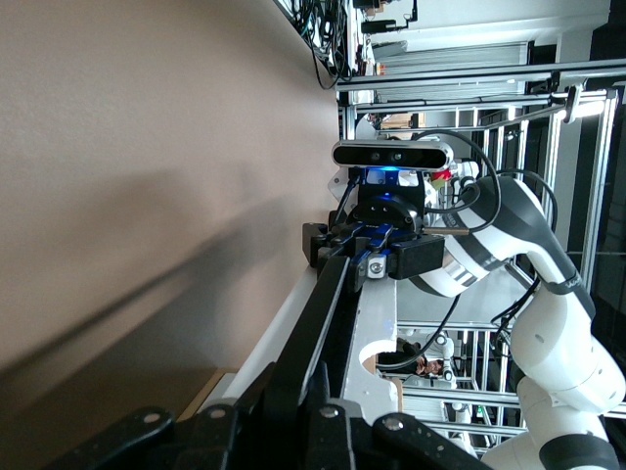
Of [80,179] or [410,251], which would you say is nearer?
[80,179]

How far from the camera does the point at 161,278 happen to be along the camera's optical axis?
1.092 ft

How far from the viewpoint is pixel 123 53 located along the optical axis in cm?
28.3

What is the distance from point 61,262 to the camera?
0.23 meters

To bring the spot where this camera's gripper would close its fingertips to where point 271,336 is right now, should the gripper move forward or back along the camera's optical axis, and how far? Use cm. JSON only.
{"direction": "forward", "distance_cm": 4.8}

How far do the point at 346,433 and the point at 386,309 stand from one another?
15.3 cm

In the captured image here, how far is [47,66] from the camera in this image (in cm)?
22.1

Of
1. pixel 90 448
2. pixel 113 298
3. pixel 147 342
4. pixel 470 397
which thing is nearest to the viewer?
pixel 90 448

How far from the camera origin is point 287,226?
2.388 feet

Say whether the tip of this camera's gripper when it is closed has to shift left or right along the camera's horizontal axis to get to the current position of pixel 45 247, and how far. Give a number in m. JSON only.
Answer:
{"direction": "left", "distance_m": 0.149}

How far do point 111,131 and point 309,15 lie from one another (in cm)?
74.6

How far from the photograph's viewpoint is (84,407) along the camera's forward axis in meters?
0.25

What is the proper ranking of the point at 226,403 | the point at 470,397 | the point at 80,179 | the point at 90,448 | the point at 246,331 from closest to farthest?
the point at 90,448, the point at 226,403, the point at 80,179, the point at 246,331, the point at 470,397

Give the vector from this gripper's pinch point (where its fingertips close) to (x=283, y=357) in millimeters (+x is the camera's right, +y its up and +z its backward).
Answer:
(-2, 19, 25)

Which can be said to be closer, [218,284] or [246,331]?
[218,284]

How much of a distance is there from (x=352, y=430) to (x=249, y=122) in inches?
19.19

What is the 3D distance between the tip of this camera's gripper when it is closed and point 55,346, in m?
0.16

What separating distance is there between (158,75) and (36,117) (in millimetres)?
134

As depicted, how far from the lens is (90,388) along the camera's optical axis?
254 mm

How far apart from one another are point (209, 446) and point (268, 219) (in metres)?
0.54

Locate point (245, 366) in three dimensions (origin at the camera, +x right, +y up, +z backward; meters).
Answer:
(-0.035, -0.064, -0.189)

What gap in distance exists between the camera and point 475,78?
122.7 cm

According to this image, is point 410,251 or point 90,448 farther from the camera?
point 410,251

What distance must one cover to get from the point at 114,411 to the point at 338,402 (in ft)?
0.73

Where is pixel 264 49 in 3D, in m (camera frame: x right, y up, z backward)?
(-0.082, 0.301, -0.598)

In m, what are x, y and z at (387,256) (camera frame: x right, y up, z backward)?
(0.054, -0.013, -0.288)

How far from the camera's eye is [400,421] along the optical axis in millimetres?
109
